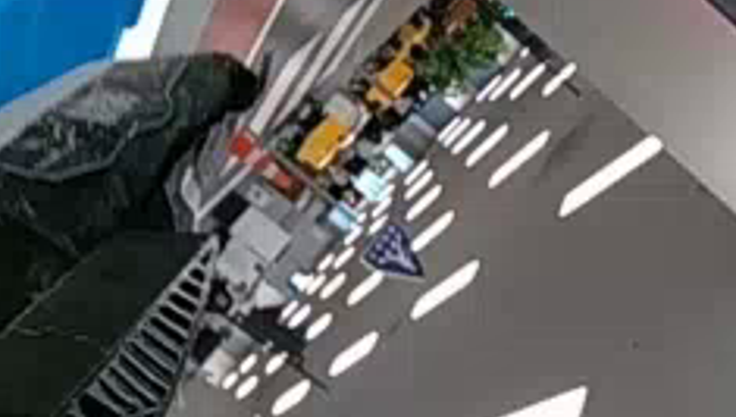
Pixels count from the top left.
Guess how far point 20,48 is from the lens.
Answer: 0.66 metres
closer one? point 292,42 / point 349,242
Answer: Point 292,42
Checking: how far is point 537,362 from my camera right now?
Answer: 4.01 metres
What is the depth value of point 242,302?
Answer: 9.68 metres
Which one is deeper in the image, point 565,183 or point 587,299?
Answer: Point 565,183
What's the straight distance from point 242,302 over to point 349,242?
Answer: 1.63 metres
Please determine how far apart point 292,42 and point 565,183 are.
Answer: 2.65 metres
